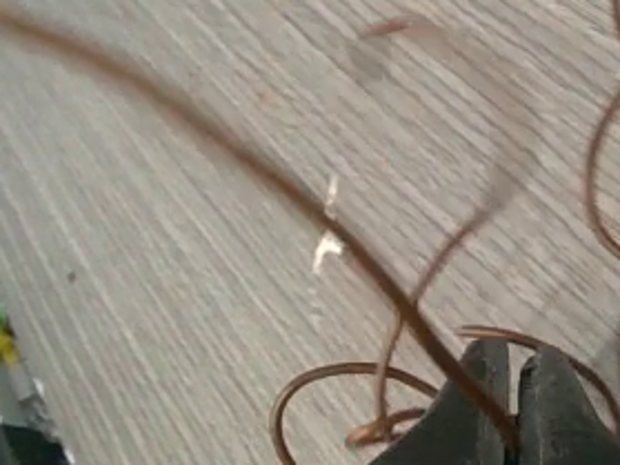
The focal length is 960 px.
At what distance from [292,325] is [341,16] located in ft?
0.260

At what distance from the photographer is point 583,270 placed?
0.571ft

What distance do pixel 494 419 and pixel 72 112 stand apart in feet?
0.827

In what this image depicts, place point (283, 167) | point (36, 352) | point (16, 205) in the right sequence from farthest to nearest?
1. point (16, 205)
2. point (36, 352)
3. point (283, 167)

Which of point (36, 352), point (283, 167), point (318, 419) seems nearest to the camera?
point (318, 419)

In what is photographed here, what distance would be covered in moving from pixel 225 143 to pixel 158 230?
32mm

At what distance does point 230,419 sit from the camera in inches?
9.26

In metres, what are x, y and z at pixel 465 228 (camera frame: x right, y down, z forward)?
(0.032, -0.001, 0.198)

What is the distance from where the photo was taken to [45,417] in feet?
0.968

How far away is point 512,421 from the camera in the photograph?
0.354 feet

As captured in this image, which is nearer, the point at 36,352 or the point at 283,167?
the point at 283,167

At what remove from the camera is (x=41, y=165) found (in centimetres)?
33.8

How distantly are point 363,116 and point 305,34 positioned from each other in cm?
3.7

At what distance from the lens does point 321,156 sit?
0.238m

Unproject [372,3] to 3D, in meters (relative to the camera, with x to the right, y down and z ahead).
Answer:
(0.016, -0.057, 0.241)

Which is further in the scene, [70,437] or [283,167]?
[70,437]

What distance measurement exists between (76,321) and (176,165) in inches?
2.15

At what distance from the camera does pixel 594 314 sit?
0.557 feet

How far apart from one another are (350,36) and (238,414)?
0.313ft

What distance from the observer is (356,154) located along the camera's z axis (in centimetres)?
22.9

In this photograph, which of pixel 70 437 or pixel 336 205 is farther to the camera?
pixel 70 437

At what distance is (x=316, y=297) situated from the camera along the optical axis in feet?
0.740

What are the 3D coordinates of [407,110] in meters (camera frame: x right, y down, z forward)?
(0.023, -0.028, 0.221)
